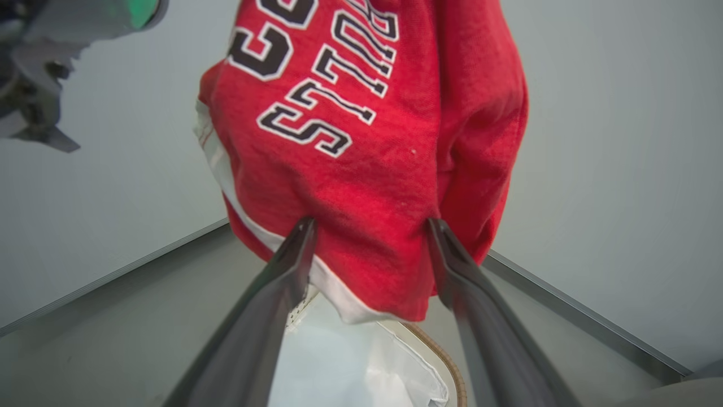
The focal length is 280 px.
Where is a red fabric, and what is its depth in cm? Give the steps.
Position in the image: (422, 167)
Edge pixels: (231, 160), (514, 160)
Apparent span = 514 − 231 = 283 px
Real span ≈ 10.6 cm
Depth = focal length × real span / apparent span = 280 × 10.6 / 283 = 10.5 cm
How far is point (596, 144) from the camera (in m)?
0.444
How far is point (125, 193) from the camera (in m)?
0.433
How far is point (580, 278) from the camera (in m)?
0.547
